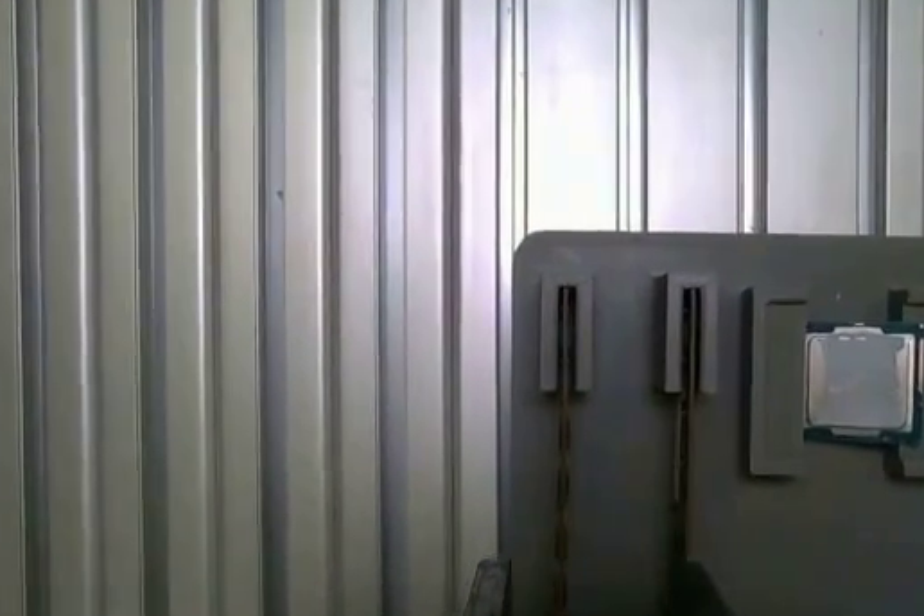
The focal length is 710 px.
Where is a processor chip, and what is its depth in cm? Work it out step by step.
Position in the image: (865, 369)
Edge pixels: (862, 442), (864, 325)
Size in pixels = sqrt((864 - 862)^2 + (442 - 325)^2) = 117 px
Real size: about 3.6 cm
Distance = focal length * real size / size in pixels = 710 * 3.6 / 117 = 21.8 cm
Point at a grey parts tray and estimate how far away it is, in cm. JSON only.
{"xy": [849, 545], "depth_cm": 22.6}
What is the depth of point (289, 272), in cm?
23.2
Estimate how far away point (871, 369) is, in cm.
21.4
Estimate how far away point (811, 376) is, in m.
0.218
